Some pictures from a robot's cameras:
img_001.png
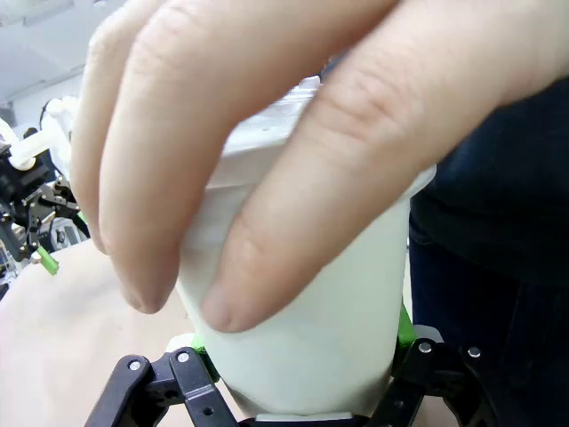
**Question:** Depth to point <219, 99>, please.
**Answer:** Roughly 5.0cm from the viewpoint.

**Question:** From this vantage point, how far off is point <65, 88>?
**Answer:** Approximately 478.4cm.

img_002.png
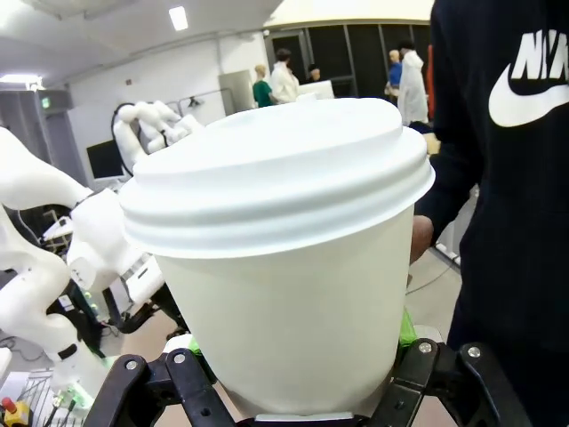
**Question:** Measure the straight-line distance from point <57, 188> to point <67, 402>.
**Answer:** About 57.2cm.

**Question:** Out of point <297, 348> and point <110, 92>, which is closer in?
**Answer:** Pretty sure it's point <297, 348>.

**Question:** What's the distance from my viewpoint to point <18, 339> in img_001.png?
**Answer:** Roughly 35.2cm.

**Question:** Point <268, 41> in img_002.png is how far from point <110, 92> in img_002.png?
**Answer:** Estimated: 324.0cm.

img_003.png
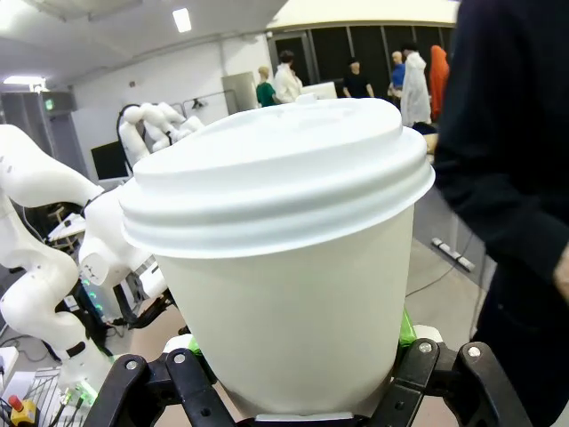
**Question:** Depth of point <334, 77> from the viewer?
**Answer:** About 597.2cm.

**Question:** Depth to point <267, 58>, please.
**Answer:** Estimated at 579.2cm.

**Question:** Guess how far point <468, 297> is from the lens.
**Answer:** Point <468, 297> sits about 177.8cm away.

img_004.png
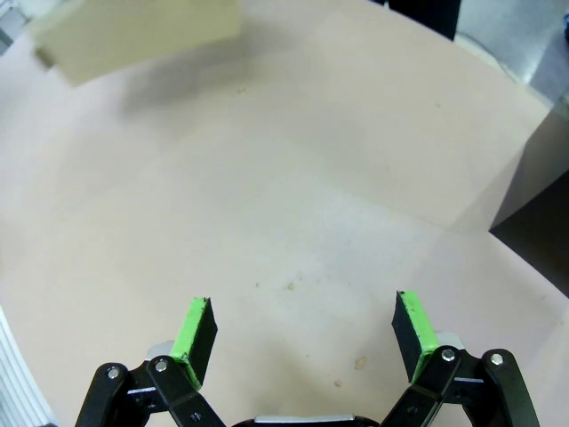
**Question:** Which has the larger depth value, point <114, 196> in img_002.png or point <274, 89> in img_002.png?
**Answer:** Point <274, 89> in img_002.png is farther.

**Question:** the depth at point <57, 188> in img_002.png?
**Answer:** The depth is 50.1cm.

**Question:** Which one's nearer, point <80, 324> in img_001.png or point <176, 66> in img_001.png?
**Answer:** I'd say point <176, 66> in img_001.png.

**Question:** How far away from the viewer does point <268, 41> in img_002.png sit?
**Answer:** Roughly 560.2cm.

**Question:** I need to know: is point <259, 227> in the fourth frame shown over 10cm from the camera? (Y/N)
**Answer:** Y

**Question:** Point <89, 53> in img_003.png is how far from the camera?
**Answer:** About 368.2cm from the camera.

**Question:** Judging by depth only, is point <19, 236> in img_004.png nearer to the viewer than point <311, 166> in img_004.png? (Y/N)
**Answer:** N

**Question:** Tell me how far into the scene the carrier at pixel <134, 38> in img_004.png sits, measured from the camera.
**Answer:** Maybe 22.8cm.

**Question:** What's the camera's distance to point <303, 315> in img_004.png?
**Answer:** It's roughly 23.4cm from the lens.

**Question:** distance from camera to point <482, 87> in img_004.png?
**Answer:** I'd say 26.1cm.

